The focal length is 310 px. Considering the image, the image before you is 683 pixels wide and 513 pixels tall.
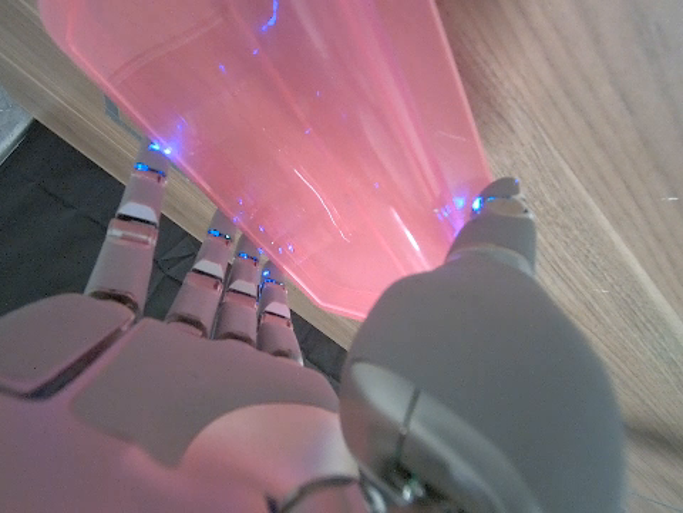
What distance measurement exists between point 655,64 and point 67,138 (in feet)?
2.55

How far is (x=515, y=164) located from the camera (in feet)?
0.72

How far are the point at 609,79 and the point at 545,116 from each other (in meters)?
0.03

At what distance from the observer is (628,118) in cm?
17.6

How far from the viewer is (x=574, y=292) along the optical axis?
0.30 metres

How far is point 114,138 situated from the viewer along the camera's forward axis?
0.44 m

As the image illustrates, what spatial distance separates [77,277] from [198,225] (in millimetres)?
304

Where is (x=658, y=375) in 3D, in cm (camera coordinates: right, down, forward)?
(29.7, 10.6, 34.9)

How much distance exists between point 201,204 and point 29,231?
0.43 metres

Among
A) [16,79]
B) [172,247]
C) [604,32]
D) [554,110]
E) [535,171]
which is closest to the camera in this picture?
[604,32]

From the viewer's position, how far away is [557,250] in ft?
0.87

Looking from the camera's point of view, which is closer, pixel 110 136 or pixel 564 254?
pixel 564 254

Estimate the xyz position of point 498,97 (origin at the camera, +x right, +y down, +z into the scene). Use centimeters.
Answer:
(8.4, -8.0, 18.9)

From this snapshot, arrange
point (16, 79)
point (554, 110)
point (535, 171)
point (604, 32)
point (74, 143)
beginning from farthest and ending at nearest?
point (74, 143) → point (16, 79) → point (535, 171) → point (554, 110) → point (604, 32)

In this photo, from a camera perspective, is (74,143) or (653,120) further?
(74,143)

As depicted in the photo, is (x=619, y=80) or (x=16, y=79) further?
(x=16, y=79)

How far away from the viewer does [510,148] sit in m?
0.21

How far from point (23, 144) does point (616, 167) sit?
3.001 feet

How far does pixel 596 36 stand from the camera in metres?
0.15

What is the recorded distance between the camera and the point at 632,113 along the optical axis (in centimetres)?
17.3

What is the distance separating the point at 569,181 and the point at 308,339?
2.388ft

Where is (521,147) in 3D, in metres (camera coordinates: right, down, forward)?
(0.105, -0.060, 0.208)

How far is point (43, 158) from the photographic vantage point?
588 millimetres
